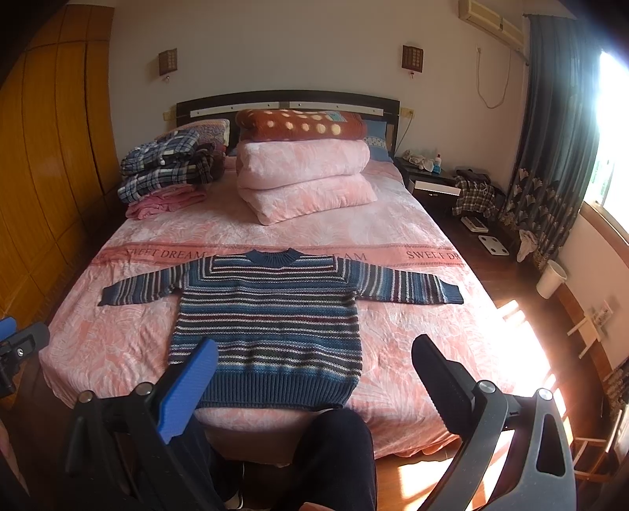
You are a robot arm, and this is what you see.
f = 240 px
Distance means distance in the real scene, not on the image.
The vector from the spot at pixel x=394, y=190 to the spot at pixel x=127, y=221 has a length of 158 centimeters.
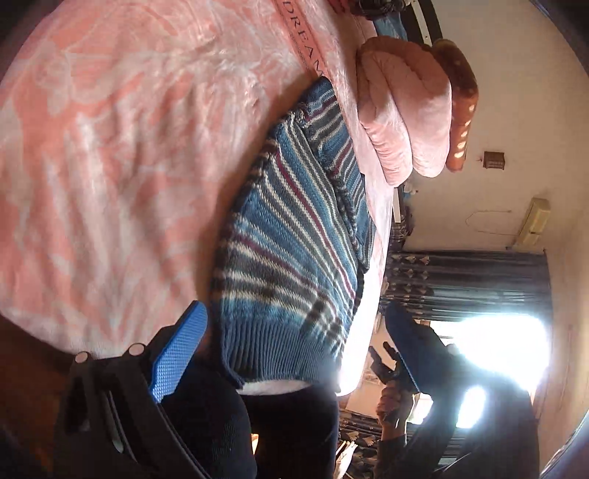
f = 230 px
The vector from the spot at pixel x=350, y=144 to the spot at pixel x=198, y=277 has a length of 45 centimeters.
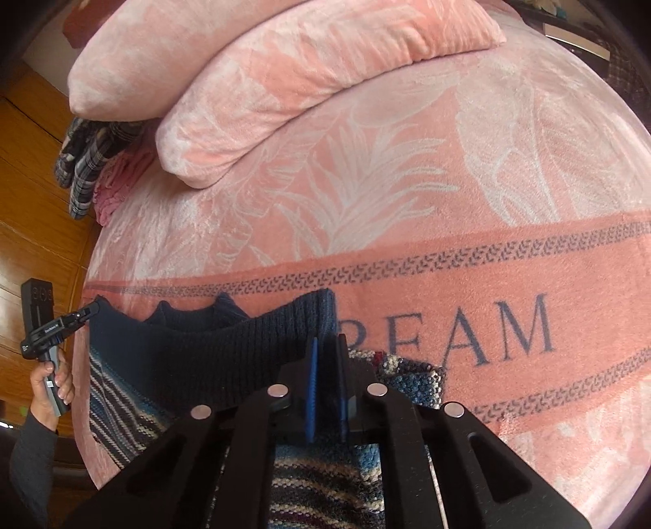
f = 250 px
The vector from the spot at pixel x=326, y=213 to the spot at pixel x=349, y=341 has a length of 12 centimeters.
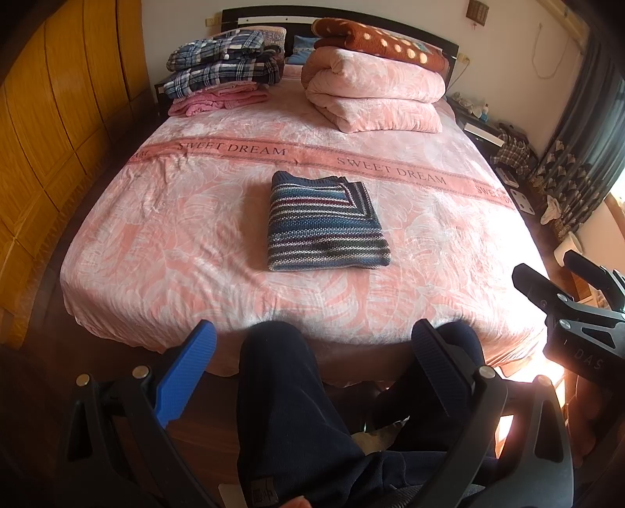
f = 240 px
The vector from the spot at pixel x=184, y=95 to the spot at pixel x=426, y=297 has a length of 128 centimeters.
